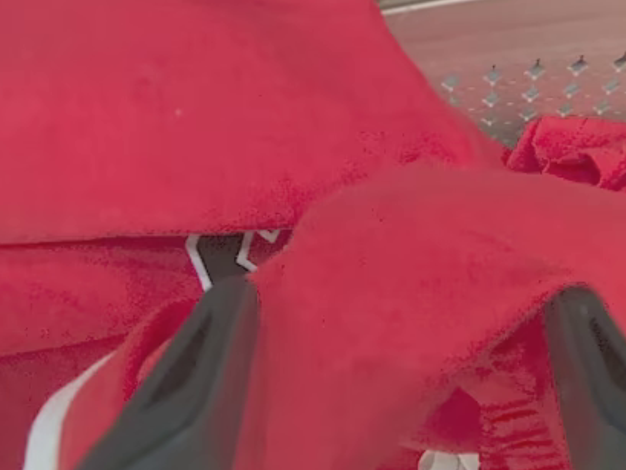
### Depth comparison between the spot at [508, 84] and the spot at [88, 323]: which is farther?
Probably the spot at [508, 84].

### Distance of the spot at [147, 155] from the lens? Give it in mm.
The camera is 161 millimetres from the spot at [147, 155].

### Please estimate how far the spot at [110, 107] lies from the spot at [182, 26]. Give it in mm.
Somewhere around 24 millimetres.

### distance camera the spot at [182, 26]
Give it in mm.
It's 168 millimetres away.

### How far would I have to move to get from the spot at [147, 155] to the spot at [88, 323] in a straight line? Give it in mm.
37 millimetres

